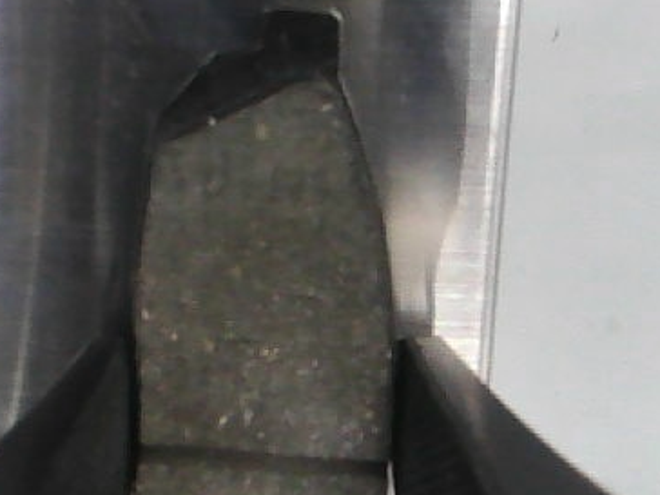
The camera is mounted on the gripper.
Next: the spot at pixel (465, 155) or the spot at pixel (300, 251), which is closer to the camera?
The spot at pixel (300, 251)

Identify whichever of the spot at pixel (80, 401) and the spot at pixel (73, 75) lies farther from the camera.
The spot at pixel (73, 75)

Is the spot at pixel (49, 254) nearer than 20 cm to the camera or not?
Yes

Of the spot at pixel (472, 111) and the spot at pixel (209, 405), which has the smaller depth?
The spot at pixel (209, 405)

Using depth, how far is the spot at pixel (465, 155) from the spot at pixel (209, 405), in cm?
Around 5.7 cm

